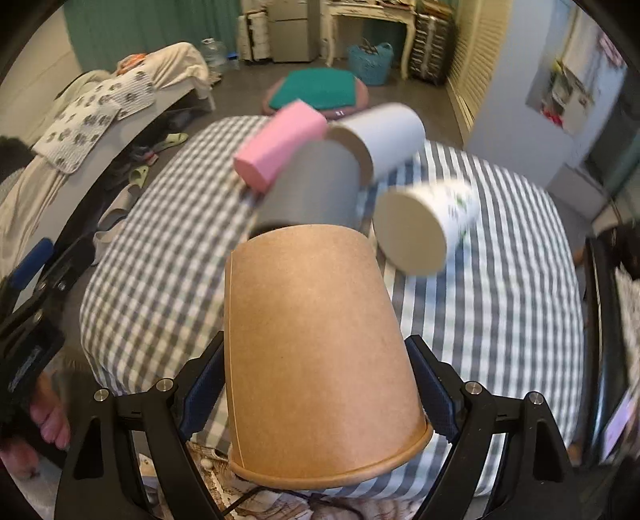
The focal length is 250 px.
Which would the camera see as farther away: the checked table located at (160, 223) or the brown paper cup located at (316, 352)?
The checked table.

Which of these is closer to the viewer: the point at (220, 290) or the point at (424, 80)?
The point at (220, 290).

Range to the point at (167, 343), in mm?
171 millimeters.

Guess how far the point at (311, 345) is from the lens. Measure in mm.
74 millimeters.

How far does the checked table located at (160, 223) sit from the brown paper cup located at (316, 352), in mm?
248 millimeters.

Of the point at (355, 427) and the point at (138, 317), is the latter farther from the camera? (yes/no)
Yes.

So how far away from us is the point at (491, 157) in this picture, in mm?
1022 millimeters.

